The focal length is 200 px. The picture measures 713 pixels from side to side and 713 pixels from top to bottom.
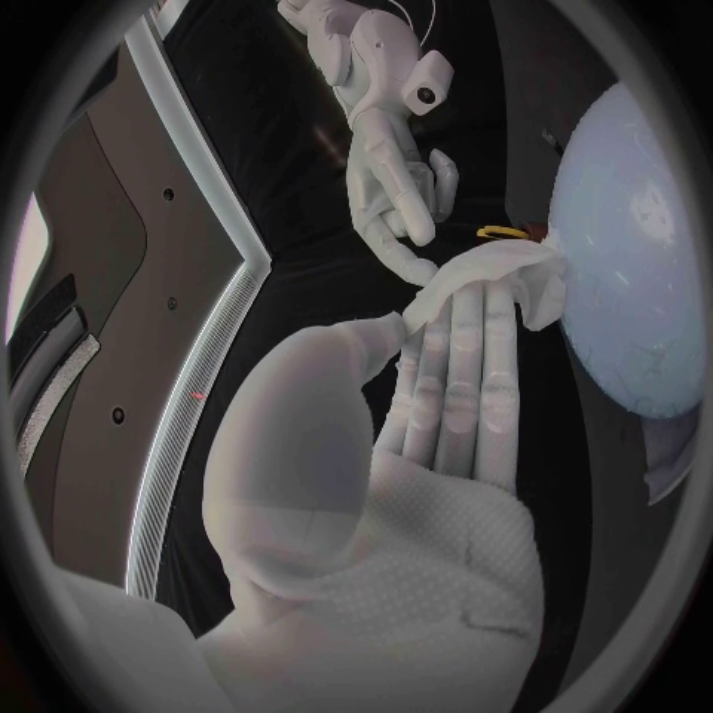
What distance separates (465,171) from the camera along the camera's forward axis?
80.2cm

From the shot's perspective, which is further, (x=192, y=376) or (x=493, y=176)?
(x=192, y=376)

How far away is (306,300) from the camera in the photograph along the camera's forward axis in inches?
44.85

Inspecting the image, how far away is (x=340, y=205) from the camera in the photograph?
1126mm

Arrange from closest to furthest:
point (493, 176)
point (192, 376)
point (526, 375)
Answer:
point (526, 375), point (493, 176), point (192, 376)

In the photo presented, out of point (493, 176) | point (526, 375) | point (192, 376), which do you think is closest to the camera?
point (526, 375)

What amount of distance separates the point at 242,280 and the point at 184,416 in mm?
884

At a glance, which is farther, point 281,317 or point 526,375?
point 281,317

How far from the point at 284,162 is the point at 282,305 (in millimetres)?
738

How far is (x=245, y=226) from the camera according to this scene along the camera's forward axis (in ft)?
4.286

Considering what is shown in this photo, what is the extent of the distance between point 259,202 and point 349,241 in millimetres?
767

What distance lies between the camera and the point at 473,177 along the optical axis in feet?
2.649

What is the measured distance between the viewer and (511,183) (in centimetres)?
38.6

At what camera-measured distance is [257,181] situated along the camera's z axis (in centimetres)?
110.4

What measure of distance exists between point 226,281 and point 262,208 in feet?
1.687

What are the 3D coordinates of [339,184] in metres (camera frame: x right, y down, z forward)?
(-0.116, -0.826, 1.035)

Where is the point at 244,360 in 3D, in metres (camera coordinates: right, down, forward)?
(-0.710, 0.011, 1.137)

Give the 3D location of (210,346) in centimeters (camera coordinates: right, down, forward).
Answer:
(-100.2, -6.0, 114.6)

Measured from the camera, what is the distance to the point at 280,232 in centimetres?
138.8

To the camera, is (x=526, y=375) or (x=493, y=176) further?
(x=493, y=176)

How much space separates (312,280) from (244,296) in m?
0.606

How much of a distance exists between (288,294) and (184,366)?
2.553 ft

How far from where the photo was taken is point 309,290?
1.172m
